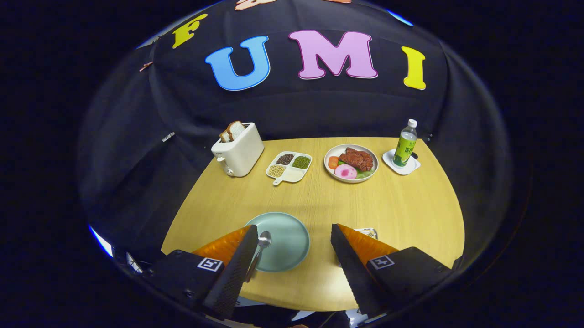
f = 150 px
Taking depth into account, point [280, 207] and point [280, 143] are 41.5 cm apart.
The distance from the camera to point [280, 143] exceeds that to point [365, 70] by 30.5 cm.
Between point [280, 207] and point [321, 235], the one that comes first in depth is point [321, 235].
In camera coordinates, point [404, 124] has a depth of 63.2 cm.
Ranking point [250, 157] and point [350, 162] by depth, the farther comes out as point [250, 157].
